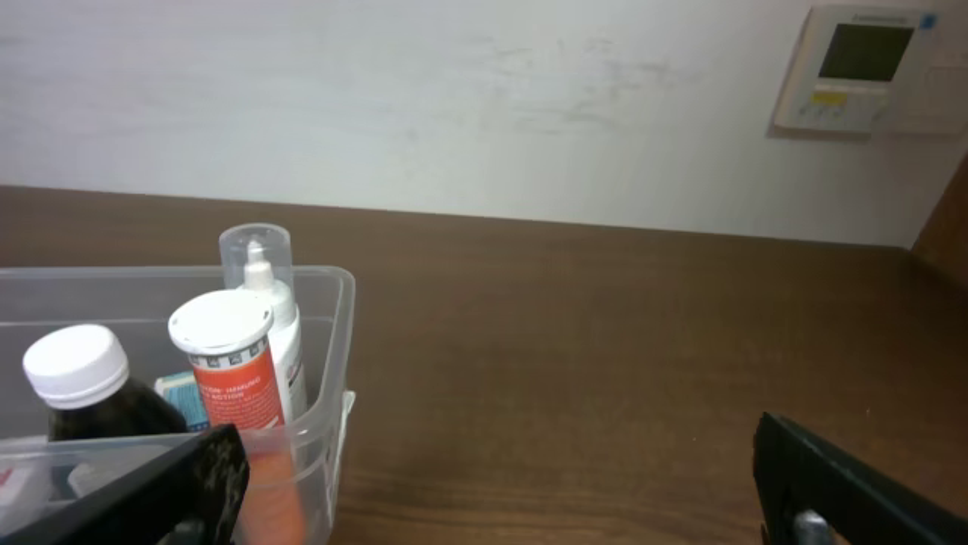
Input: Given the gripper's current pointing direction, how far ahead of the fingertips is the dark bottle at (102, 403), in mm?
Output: 83 millimetres
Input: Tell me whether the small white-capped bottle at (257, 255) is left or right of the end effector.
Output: left
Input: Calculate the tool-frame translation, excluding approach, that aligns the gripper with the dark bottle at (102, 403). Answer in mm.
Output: 152 millimetres to the left; 58 millimetres down
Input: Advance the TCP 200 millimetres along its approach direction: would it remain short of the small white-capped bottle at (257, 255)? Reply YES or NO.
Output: NO
